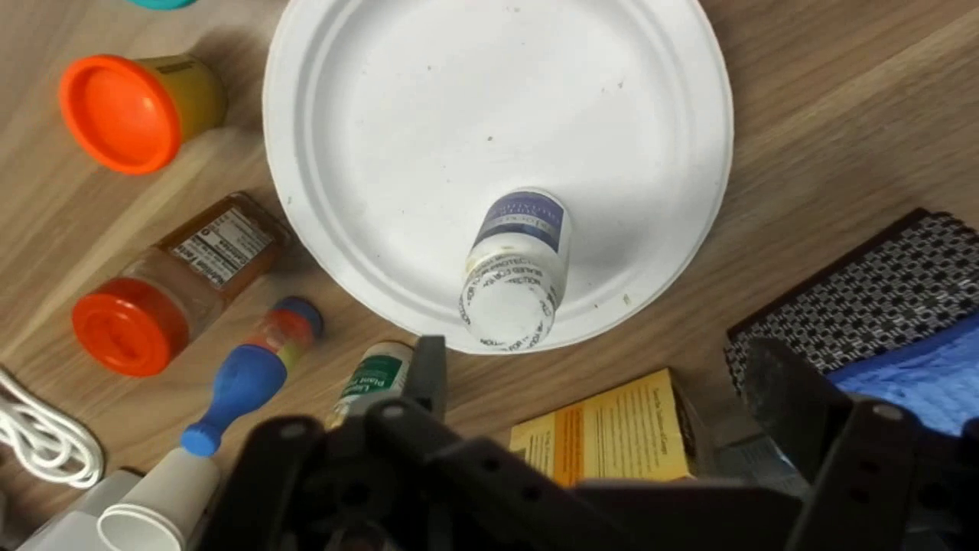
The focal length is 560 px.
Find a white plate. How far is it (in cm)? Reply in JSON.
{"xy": [447, 102], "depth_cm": 27.3}
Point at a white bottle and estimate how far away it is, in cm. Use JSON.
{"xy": [515, 285], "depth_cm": 22.2}
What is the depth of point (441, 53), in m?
0.261
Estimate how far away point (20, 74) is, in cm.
30.3
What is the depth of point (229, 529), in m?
0.084
